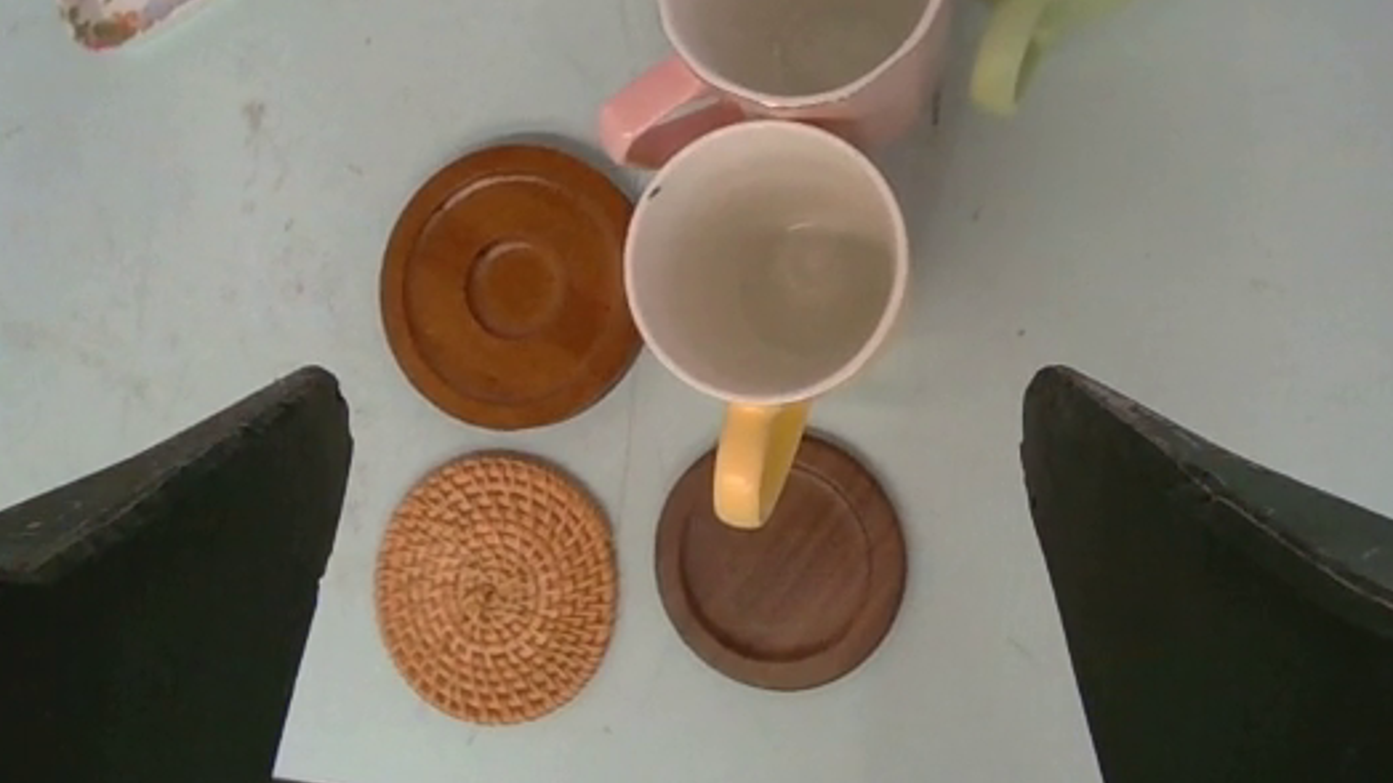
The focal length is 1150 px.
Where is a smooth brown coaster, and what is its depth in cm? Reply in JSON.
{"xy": [510, 288], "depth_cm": 44.2}
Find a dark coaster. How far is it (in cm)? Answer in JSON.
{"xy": [781, 560], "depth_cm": 40.5}
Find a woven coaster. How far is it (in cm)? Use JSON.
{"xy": [499, 587], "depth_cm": 42.8}
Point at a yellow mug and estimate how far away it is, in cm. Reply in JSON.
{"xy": [771, 264], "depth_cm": 40.6}
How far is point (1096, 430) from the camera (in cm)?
12.2
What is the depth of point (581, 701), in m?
0.422
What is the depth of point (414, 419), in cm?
45.1
